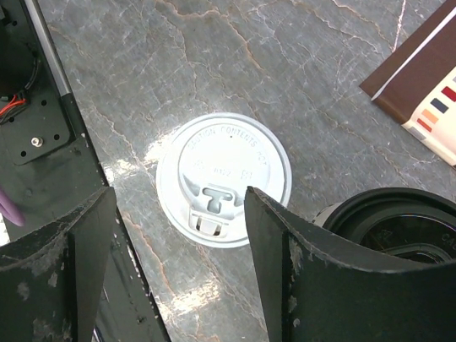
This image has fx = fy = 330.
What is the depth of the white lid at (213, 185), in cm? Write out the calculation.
True size ≈ 8.7 cm
Opposite edges: (173, 225), (269, 131)
Size in pixels = √((269 − 173)² + (225 − 131)²) = 134 px
Distance from the camera = focal length × true size ÷ size in pixels = 330 × 8.7 ÷ 134 = 21.4 cm
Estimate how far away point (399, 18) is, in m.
0.302
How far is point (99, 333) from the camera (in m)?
0.311
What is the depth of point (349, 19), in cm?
30.9
